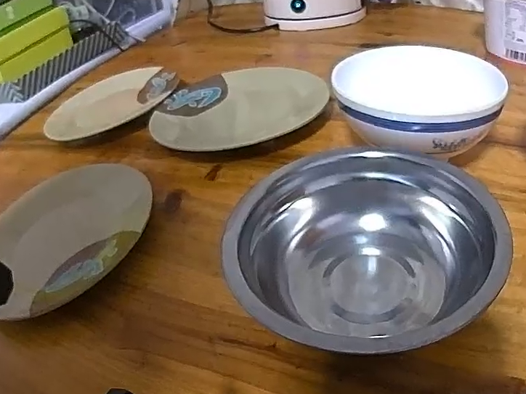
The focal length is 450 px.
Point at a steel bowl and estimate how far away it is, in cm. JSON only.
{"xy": [365, 243], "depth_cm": 23.7}
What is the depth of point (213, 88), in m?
0.382
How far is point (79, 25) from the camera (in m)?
0.586
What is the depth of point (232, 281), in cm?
18.2
